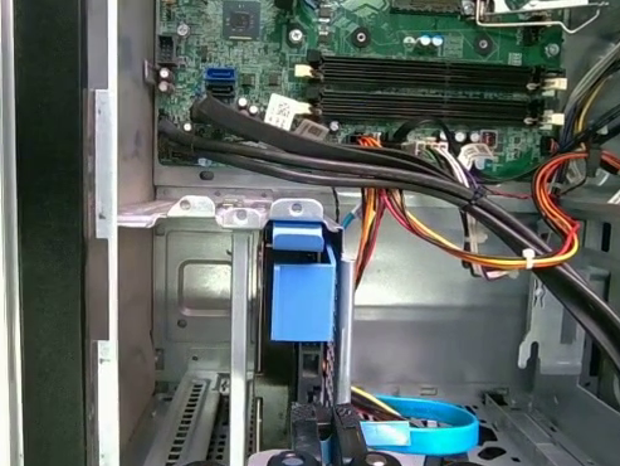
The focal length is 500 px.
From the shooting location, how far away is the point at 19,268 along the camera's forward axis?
5.62 inches

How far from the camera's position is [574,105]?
303 millimetres

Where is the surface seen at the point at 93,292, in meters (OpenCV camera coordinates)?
(-0.066, 0.018, 0.150)

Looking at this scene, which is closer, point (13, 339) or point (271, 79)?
point (271, 79)

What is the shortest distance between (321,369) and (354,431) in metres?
0.04

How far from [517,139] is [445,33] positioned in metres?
0.08

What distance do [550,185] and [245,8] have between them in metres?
0.21

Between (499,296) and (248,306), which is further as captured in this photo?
(499,296)

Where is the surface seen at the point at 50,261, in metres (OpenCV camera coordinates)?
(-0.076, 0.008, 0.143)

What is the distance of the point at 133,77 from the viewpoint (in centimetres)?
25.0

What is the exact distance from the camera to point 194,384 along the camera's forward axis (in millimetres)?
305

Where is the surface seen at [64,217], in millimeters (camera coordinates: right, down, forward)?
(-71, -5, 142)

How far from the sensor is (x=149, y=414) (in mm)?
275

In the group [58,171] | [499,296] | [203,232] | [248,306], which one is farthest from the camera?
[499,296]

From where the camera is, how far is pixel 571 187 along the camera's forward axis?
0.982 feet

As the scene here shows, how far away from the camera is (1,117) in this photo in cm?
30.0

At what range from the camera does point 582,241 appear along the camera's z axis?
0.29 metres

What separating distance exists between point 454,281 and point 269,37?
196 millimetres

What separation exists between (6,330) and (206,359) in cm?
13.0

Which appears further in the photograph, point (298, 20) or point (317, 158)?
point (298, 20)

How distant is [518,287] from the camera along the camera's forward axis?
340mm

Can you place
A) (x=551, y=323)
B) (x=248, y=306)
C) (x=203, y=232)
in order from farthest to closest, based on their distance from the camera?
(x=203, y=232) > (x=551, y=323) > (x=248, y=306)

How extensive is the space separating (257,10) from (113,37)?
16.4 cm
